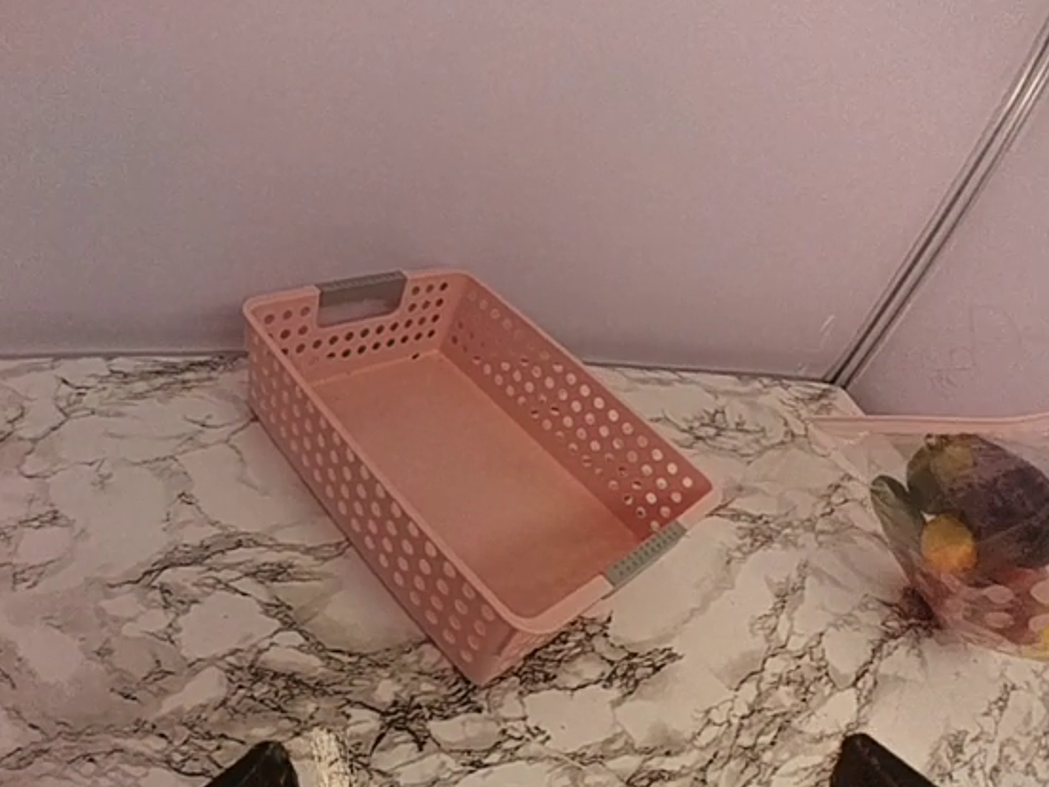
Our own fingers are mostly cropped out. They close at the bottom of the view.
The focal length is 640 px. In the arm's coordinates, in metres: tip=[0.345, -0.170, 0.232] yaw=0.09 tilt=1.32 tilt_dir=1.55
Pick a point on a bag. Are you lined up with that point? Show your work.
Bag: at (998, 524)
Going straight down, the gripper lands: below the image
Error right in the image ≈ 0.376 m
Error up in the image ≈ 0.230 m
Image right, in the arm's axes = (cos(yaw), sin(yaw)) = (cos(0.09), sin(0.09)) = (0.996, 0.090)
Image up, in the arm's axes = (-sin(yaw), cos(yaw)) = (-0.090, 0.996)
Move = error right × image right + error up × image up = 0.376 × (0.996, 0.090) + 0.230 × (-0.090, 0.996) = (0.354, 0.263) m
New position = tip + move = (0.345, -0.170) + (0.354, 0.263) = (0.699, 0.093) m
Distance to move = √(0.354² + 0.263²) = 0.441 m
Lined up (within 0.02 m)? 0.441 ≥ 0.02, so no
